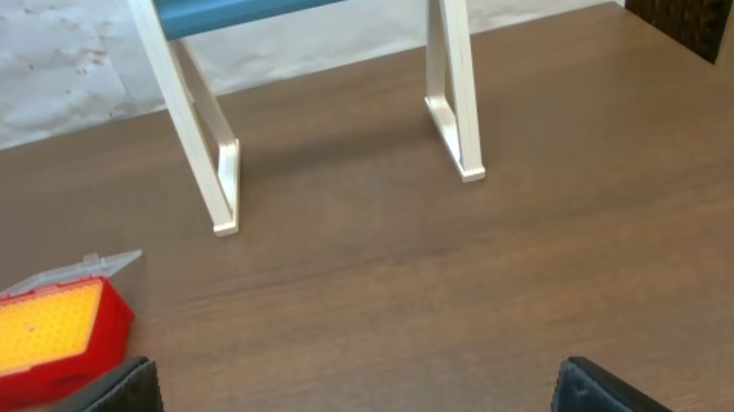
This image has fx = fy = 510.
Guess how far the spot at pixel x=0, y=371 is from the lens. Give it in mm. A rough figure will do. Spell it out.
Four hundred six millimetres.
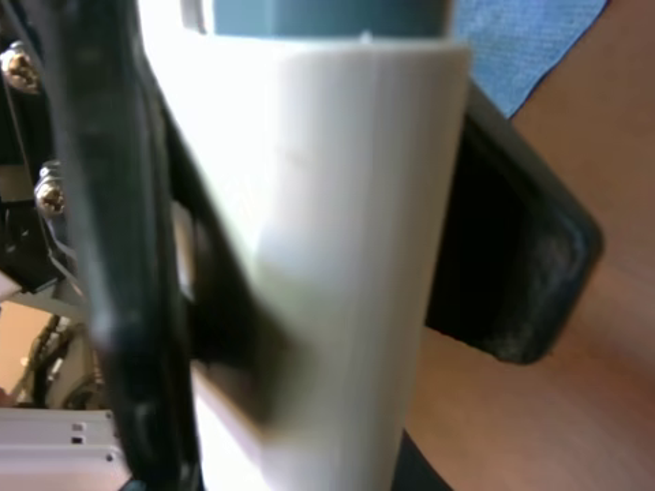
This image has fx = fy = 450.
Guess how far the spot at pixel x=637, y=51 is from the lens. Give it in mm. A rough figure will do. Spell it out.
Three hundred ninety-five millimetres.
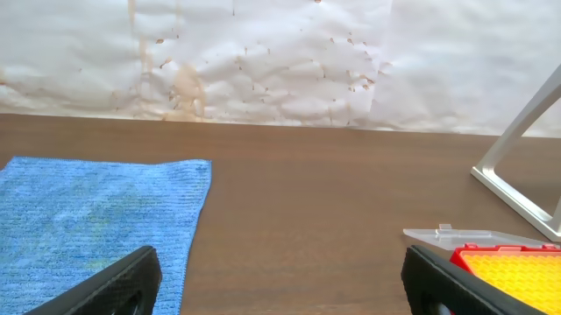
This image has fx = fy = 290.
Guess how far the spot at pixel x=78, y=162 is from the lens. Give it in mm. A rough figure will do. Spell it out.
Four hundred thirty-one millimetres.
